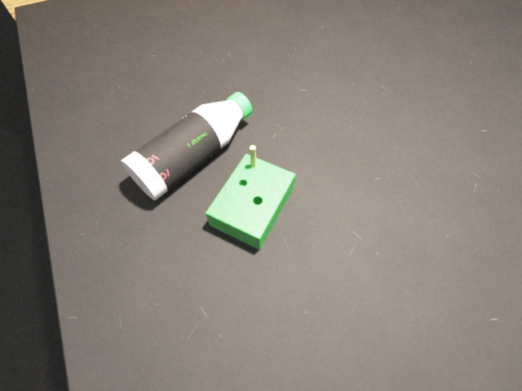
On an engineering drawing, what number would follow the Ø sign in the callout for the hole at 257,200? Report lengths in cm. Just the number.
1
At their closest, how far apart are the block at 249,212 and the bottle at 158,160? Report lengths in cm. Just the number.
3
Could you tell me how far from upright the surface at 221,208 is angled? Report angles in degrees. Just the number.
90
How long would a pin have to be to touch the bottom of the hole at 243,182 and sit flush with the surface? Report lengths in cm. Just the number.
1
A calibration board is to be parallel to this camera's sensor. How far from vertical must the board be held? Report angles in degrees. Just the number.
59
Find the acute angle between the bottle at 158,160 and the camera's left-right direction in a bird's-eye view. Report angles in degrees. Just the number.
48
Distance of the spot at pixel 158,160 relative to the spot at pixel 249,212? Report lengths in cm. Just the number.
10
